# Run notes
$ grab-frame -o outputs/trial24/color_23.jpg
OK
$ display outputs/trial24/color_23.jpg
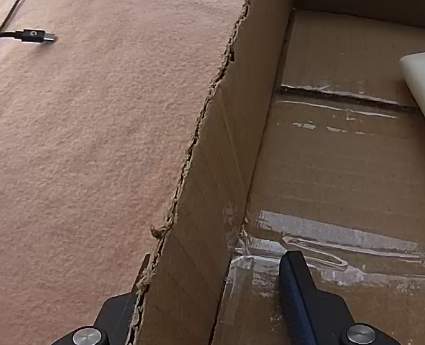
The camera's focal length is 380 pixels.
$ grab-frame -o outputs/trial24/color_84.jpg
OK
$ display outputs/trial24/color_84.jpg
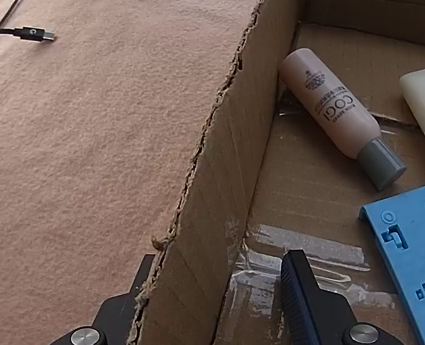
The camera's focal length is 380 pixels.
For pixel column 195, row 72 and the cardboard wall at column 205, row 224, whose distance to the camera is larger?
pixel column 195, row 72
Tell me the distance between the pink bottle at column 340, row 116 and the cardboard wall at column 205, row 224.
3.2 inches
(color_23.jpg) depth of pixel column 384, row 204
5.5 inches
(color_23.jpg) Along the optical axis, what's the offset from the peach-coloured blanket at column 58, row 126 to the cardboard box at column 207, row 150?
-3.7 inches
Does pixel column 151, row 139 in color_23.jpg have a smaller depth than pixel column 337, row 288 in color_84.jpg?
no
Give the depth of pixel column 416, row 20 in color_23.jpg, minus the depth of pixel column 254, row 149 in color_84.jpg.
2.3 inches
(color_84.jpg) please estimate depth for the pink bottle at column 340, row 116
5.8 inches
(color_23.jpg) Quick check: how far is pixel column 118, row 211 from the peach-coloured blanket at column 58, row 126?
2.7 inches
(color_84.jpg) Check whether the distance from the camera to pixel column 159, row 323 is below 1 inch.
no
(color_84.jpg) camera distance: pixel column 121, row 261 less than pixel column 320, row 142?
yes
